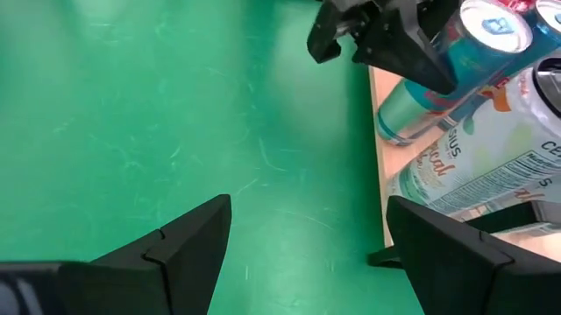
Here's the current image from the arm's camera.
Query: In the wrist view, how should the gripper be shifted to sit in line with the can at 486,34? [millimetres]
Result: Right by 131 mm, up by 68 mm.
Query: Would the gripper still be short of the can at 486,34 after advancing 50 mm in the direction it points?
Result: Yes.
